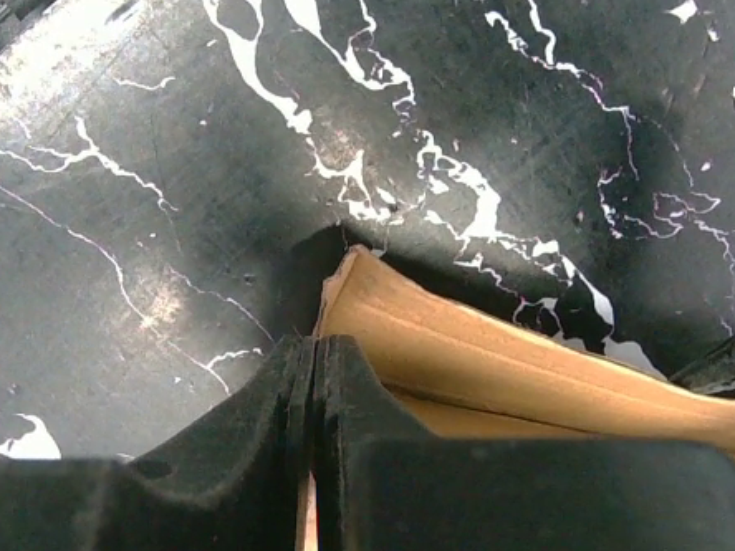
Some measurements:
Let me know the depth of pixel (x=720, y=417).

181 mm

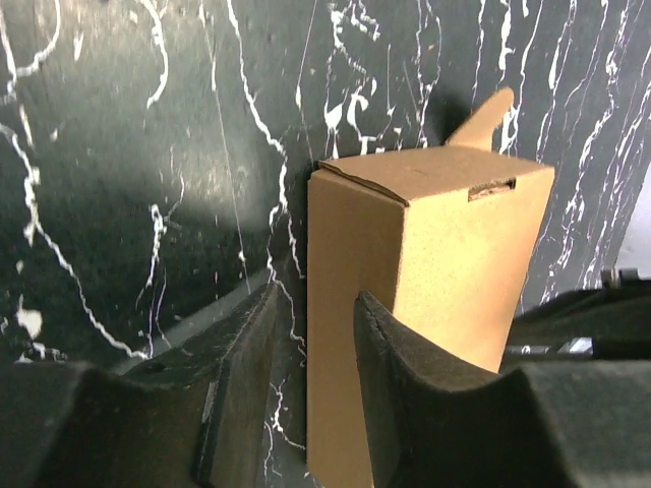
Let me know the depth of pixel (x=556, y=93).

278 mm

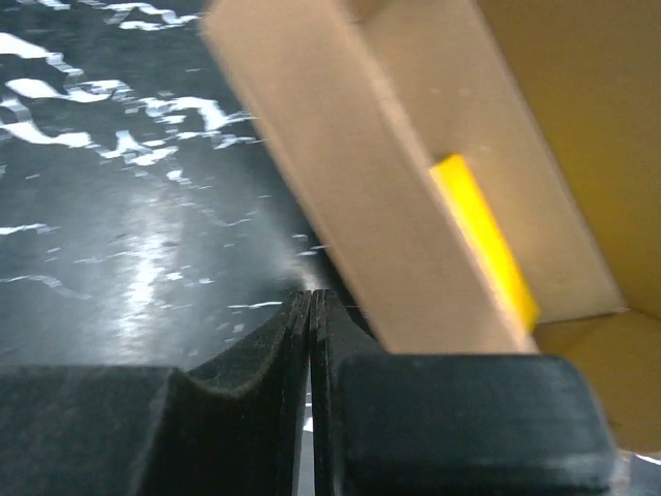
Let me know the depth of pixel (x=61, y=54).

169 mm

